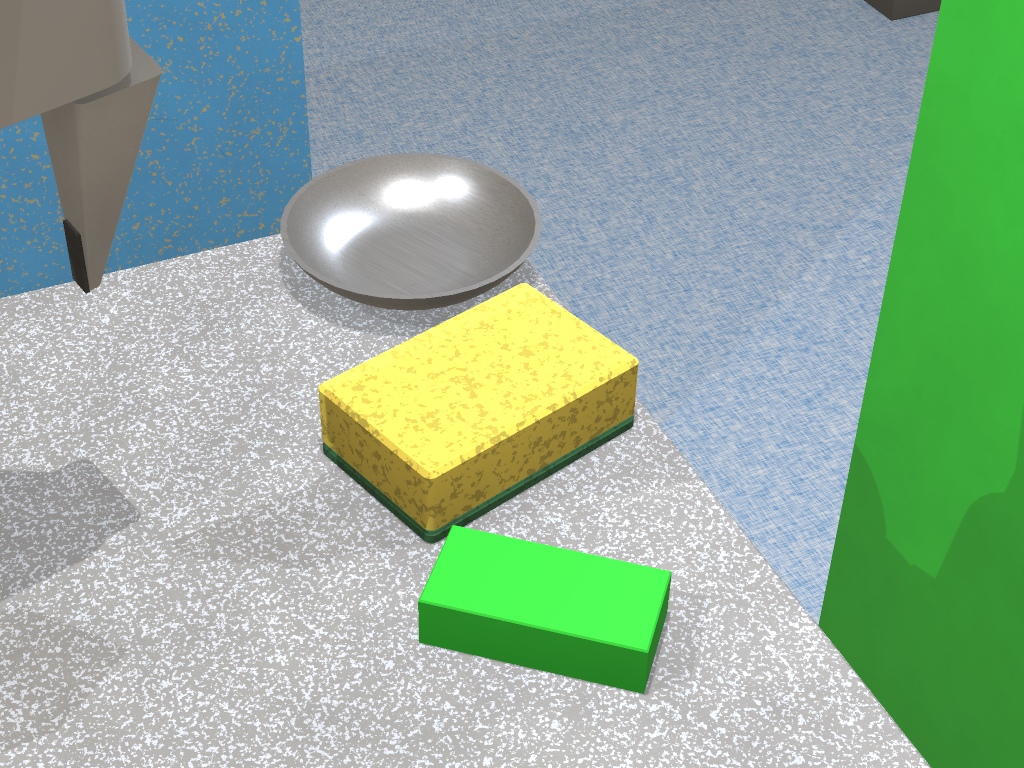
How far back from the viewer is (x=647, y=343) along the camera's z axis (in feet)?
7.079

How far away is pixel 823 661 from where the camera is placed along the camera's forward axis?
61.0 centimetres

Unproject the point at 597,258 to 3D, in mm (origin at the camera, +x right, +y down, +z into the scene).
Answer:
(120, -176, 2305)

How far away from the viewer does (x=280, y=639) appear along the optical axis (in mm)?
614

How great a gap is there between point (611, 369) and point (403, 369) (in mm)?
86

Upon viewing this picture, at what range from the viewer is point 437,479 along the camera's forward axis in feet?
2.076

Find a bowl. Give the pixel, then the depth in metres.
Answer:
(411, 229), 0.818 metres

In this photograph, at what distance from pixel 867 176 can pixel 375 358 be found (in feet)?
6.290

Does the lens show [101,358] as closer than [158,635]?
No

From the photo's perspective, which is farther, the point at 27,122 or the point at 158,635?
the point at 27,122

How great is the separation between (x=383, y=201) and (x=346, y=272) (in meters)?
0.055

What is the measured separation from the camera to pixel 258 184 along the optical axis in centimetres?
118.0

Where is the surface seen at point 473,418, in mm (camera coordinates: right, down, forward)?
(-15, 14, 656)

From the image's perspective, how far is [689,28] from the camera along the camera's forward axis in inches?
111.94

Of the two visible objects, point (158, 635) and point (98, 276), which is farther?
point (158, 635)

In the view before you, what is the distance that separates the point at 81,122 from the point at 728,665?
0.982 feet

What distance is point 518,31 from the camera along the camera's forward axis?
282.5cm

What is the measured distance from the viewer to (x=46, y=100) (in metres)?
0.478
